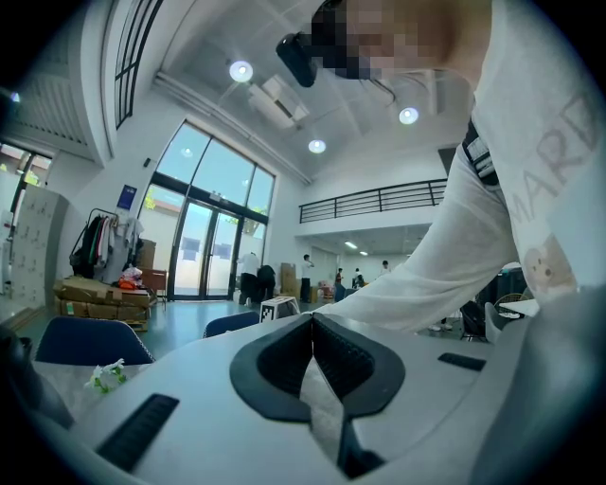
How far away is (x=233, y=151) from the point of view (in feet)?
12.06

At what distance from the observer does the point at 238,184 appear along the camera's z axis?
386.5 cm

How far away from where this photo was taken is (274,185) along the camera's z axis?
4.88 meters

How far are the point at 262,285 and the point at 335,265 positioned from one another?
5043 millimetres

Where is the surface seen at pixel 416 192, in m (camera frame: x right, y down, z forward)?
(3.146, -1.418, 3.418)

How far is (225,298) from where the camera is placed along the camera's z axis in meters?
3.38

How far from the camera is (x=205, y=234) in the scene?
10.335 feet

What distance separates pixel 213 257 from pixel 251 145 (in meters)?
3.53

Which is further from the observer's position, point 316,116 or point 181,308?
point 316,116

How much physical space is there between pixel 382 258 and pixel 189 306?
757.1 cm

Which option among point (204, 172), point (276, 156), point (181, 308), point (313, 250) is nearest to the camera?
point (181, 308)

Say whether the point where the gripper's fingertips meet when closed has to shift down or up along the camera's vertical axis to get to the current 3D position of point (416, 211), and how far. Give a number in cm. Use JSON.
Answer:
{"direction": "up", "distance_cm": 88.0}

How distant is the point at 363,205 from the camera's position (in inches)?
170.26

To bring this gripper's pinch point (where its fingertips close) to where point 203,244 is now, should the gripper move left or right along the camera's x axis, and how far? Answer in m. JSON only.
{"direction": "left", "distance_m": 2.562}

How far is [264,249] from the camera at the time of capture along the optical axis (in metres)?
4.41

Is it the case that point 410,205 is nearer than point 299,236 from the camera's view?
Yes

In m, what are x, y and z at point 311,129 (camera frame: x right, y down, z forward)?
(0.187, -4.026, 4.337)

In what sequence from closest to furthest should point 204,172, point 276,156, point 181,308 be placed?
point 181,308 → point 204,172 → point 276,156

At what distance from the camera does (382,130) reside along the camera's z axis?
4.16 metres

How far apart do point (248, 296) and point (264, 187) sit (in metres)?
3.50

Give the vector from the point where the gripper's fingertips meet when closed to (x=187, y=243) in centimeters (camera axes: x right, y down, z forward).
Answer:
(-279.9, -0.7, 266.2)

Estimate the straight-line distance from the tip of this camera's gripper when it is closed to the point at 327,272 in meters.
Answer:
7.18

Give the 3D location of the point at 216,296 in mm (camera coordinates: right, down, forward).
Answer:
(-2315, 1414, 3185)

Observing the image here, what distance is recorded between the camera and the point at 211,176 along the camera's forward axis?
321.9cm

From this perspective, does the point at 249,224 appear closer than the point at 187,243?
No

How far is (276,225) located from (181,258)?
2.83 m

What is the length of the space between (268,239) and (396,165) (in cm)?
476.9
